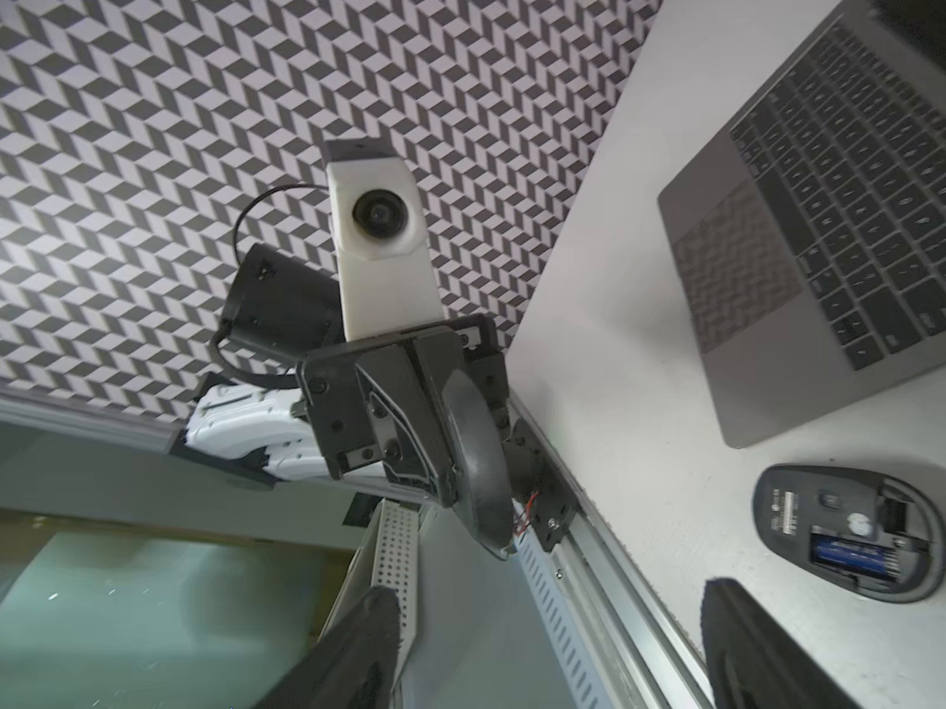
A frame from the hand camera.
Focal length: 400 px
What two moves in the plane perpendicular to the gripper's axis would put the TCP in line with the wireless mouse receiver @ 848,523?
right: 17.3 centimeters and down: 7.0 centimeters
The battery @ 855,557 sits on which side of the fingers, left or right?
right
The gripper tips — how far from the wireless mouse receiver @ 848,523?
20.6 centimeters
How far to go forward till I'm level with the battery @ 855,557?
7.7 centimeters
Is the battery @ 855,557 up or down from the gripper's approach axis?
down
